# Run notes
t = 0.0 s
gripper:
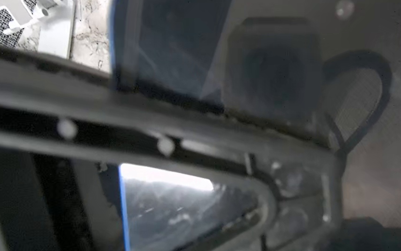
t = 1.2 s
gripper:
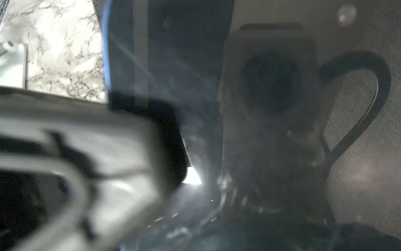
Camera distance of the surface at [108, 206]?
Approximately 5.7 centimetres
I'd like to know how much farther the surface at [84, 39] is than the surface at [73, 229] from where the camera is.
Approximately 47.2 centimetres
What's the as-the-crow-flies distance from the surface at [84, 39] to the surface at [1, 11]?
Approximately 30.6 centimetres
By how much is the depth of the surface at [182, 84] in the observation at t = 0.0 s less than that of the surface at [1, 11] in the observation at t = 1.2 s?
67.3 centimetres
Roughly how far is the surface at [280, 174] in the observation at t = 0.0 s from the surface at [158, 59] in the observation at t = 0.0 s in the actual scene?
Approximately 3.0 centimetres
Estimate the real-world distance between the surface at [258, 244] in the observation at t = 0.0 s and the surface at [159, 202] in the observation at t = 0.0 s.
Approximately 2.1 centimetres
